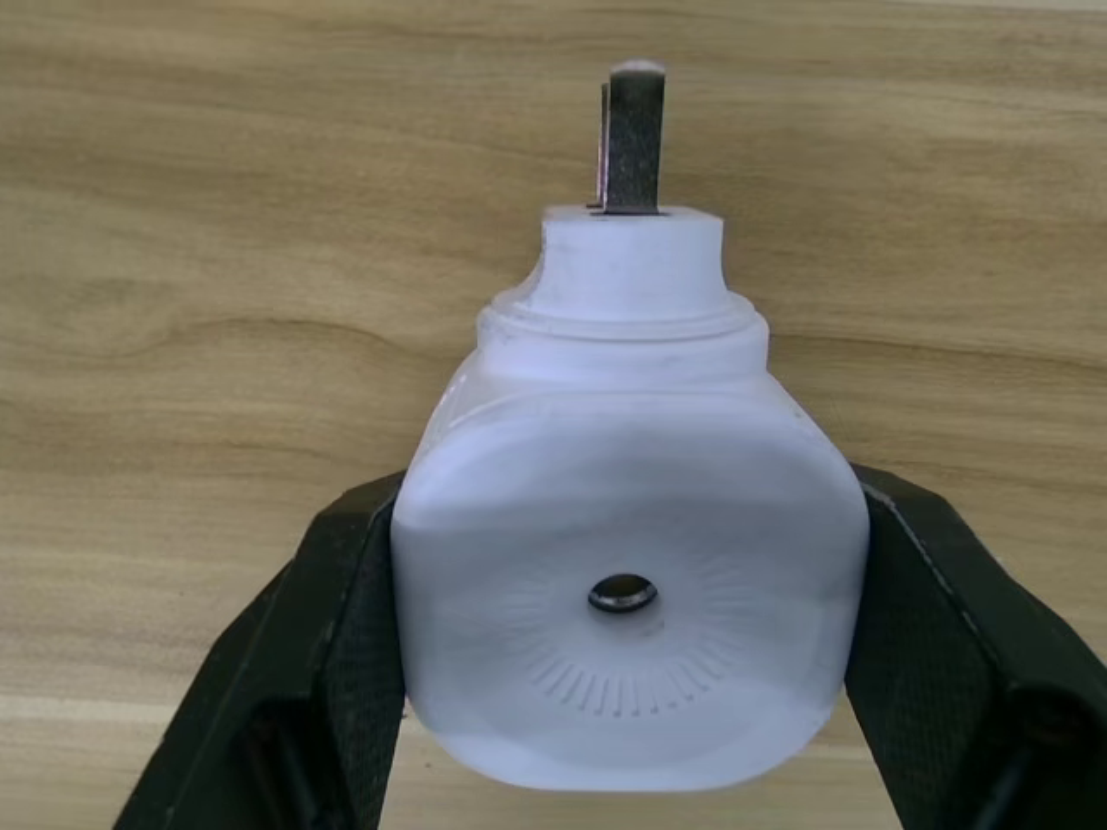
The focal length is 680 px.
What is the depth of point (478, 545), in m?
0.073
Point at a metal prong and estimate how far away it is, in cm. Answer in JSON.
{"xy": [635, 139], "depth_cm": 7.7}
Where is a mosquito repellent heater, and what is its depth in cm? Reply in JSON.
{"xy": [630, 588], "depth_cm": 8.2}
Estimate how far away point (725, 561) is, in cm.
7.6
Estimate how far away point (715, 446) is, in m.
0.071
